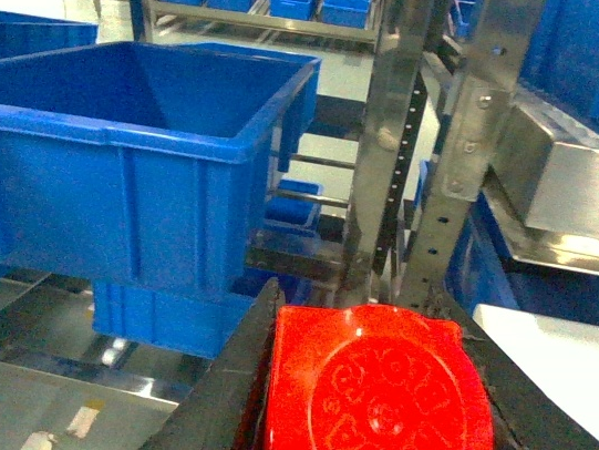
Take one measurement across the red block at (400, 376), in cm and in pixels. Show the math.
Real size ≈ 3.2 cm
Edges: (270, 376), (479, 376)
Size in pixels = 479 − 270 = 209 px
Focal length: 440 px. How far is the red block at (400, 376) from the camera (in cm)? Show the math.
Distance from the camera = focal length × real size / size in pixels = 440 × 3.2 / 209 = 6.7 cm
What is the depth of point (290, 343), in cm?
7.1
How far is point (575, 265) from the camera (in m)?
0.356
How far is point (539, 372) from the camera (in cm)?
37.2
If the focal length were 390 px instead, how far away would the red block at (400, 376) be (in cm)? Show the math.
Distance from the camera = focal length × real size / size in pixels = 390 × 3.2 / 209 = 6.0 cm
